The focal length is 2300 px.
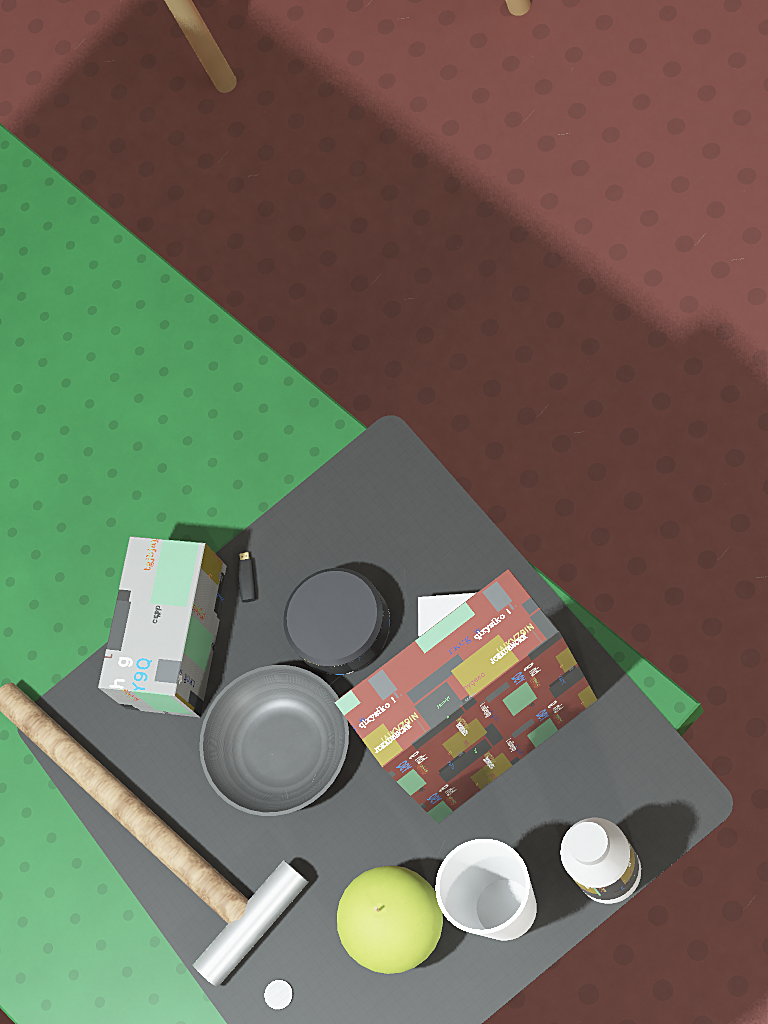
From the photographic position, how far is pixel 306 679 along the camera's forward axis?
1897 millimetres

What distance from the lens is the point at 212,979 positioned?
6.002ft

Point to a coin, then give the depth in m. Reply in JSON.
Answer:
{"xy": [278, 994], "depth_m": 1.834}

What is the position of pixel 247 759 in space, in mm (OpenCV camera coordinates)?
(-113, 205, 1905)

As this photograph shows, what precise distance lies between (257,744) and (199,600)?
12.9 centimetres

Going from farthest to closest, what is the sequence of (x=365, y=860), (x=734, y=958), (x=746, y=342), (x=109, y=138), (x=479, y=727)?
(x=109, y=138) > (x=746, y=342) > (x=734, y=958) > (x=365, y=860) > (x=479, y=727)

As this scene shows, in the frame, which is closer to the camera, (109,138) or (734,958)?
(734,958)

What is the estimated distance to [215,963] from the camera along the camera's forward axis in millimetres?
1830

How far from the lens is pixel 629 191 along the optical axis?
271.7cm

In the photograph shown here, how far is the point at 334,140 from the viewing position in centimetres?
283.4

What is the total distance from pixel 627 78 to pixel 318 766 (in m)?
1.195

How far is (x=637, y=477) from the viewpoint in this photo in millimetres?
2593

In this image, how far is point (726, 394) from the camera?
2602 mm

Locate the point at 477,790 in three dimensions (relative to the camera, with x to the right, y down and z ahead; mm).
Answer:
(75, 223, 1849)

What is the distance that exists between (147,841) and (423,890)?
247 mm

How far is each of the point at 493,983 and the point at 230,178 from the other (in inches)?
52.68

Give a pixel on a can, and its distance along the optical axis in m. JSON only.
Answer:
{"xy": [336, 621], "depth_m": 1.894}

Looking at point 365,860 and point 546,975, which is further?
point 546,975

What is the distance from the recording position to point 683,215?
2690 mm
